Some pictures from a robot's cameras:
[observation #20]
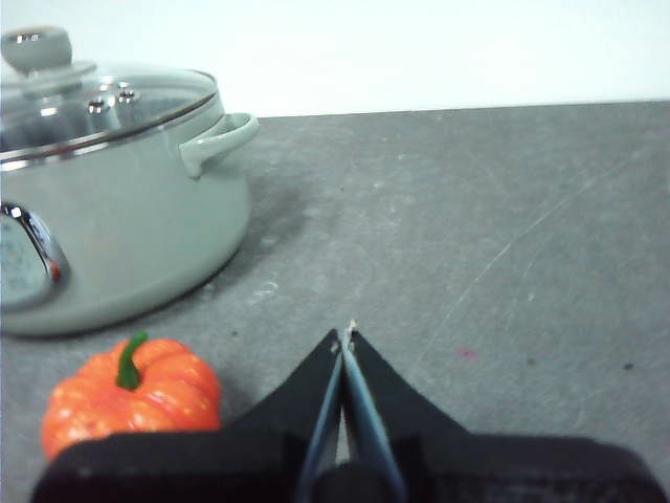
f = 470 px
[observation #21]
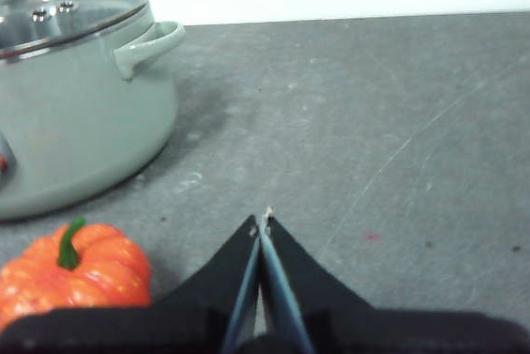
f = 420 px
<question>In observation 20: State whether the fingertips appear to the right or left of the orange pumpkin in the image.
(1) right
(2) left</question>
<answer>1</answer>
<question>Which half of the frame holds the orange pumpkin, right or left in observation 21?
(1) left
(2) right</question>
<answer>1</answer>
